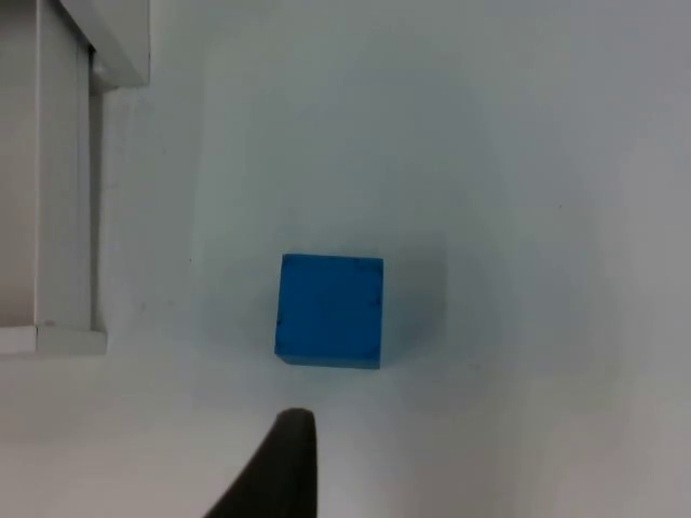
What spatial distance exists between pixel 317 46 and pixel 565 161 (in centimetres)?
16.4

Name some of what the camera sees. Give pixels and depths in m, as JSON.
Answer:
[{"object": "blue block", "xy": [329, 311], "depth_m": 0.312}, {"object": "cabinet", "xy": [65, 216], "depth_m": 0.342}]

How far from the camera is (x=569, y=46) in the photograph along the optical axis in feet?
1.307

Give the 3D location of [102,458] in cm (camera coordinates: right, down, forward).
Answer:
(-12.8, 9.5, 35.1)

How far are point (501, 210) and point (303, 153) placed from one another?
12.0 centimetres

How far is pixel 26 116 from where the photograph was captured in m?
0.408

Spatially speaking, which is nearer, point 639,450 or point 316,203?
point 639,450

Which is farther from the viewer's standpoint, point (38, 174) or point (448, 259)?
point (448, 259)

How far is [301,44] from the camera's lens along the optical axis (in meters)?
0.410

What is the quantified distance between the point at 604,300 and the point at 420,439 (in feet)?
0.407

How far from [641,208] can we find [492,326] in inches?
4.23

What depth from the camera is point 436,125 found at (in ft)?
1.280

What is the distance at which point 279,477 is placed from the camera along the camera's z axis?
0.092 metres

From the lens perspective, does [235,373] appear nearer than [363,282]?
No

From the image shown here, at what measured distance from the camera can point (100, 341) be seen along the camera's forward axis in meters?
0.362

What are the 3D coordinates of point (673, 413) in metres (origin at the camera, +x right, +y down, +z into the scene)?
(0.168, 0.070, 0.339)

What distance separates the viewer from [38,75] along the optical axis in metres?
0.319

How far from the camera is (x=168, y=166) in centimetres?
39.3
